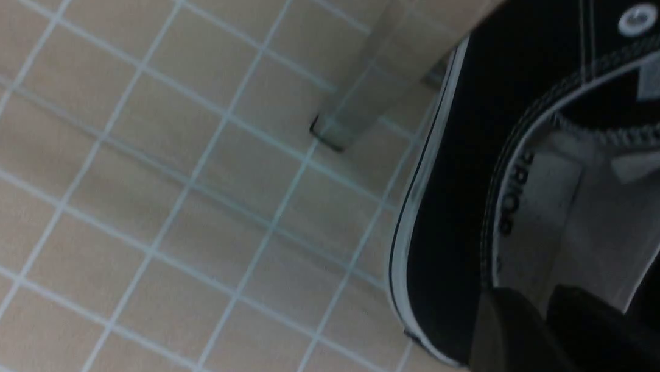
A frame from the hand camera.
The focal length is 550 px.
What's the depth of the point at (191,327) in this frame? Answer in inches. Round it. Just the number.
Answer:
11
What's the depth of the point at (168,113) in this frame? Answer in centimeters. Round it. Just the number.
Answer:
29
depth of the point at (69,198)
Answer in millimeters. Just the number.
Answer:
274
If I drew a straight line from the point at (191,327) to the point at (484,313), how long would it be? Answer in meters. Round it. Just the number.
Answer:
0.20
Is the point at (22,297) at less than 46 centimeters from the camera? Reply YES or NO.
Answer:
YES
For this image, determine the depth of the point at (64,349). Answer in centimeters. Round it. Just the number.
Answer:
27
